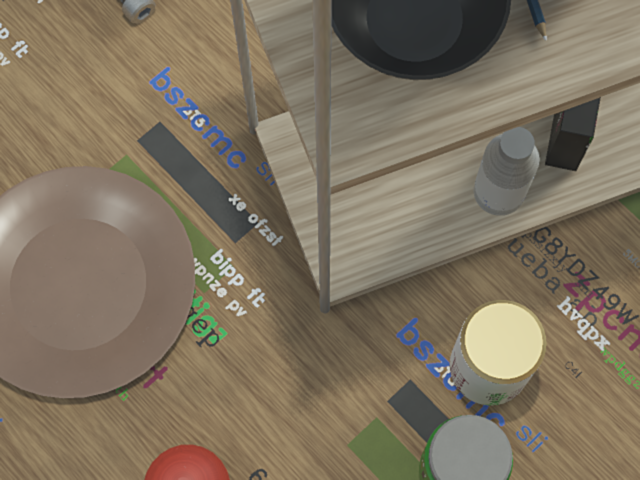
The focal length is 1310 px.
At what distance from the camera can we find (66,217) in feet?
4.152

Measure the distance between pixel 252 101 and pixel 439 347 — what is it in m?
0.290

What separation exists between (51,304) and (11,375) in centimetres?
7.9

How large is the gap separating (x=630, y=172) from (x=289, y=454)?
0.425 m

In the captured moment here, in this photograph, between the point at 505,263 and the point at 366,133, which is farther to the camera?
the point at 505,263

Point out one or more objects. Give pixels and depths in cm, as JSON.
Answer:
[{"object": "bottle", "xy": [506, 172], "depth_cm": 115.9}, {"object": "plate", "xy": [88, 281], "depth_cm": 124.7}]

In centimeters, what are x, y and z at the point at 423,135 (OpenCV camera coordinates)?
(7.4, -7.5, 93.3)

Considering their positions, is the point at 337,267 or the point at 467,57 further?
the point at 337,267

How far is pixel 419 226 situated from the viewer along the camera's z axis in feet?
4.097

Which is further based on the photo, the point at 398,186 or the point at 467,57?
the point at 398,186

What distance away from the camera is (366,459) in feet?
3.934

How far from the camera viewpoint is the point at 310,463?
3.931 ft

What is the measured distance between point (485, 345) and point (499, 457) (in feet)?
0.312

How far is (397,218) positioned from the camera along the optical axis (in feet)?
4.105

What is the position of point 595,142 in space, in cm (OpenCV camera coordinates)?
(26.8, -9.5, 127.3)

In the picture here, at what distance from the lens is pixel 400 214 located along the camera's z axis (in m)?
1.252

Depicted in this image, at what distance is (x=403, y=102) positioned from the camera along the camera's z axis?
941 mm

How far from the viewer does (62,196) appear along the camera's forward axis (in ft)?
4.150
